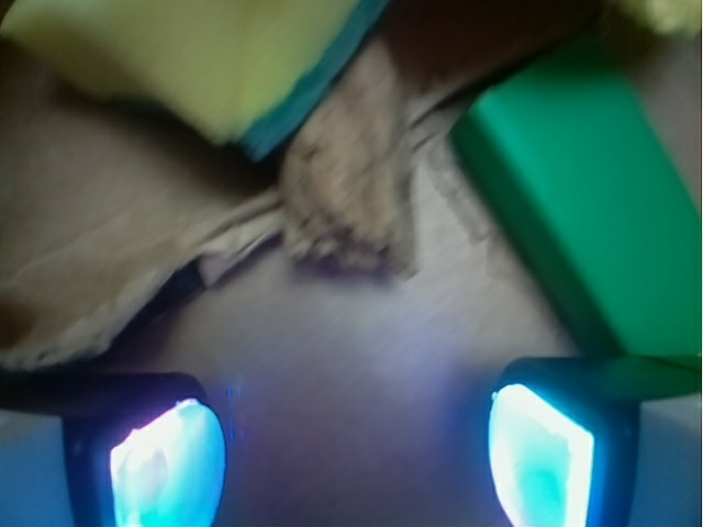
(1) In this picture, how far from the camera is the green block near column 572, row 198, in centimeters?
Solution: 5.9
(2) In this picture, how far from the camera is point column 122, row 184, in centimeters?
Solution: 6.9
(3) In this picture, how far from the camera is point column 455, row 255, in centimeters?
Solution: 7.4
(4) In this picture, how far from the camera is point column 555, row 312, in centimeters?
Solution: 7.4
